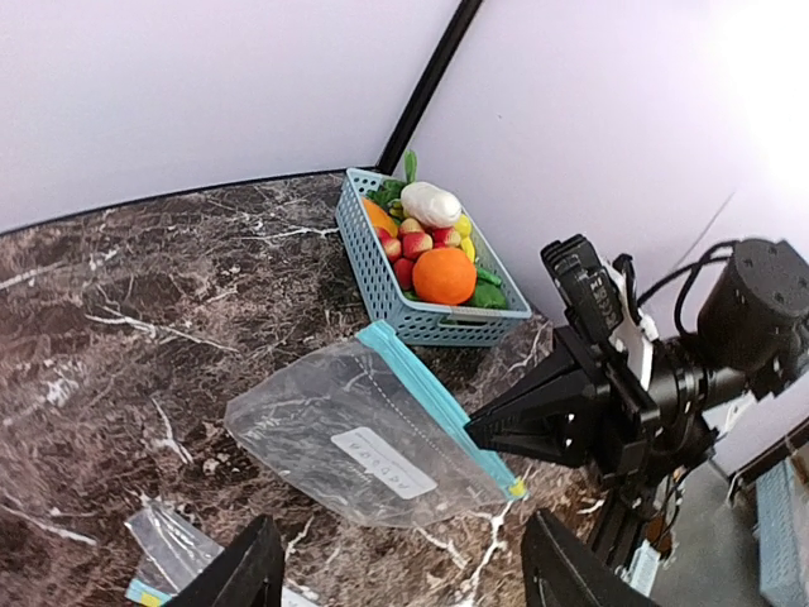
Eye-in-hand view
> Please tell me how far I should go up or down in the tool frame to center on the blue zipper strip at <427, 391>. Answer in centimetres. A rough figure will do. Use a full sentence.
In the tool frame, the vertical correction needed to align with the blue zipper strip at <427, 391> is 5 cm down.
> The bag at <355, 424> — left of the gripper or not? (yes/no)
Yes
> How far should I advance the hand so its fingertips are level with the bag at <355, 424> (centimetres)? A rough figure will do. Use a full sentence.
The along-axis distance from the fingertips to the bag at <355, 424> works out to 13 cm.
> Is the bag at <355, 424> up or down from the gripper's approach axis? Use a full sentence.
In the end effector's frame, the vertical direction toward the bag at <355, 424> is down.
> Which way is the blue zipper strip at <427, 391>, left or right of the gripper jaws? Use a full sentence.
Measured against the claw, the blue zipper strip at <427, 391> lies right.
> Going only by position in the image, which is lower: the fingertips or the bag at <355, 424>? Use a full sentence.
In the image, the fingertips appear lower than the bag at <355, 424>.
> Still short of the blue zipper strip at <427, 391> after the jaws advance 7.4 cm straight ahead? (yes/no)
Yes
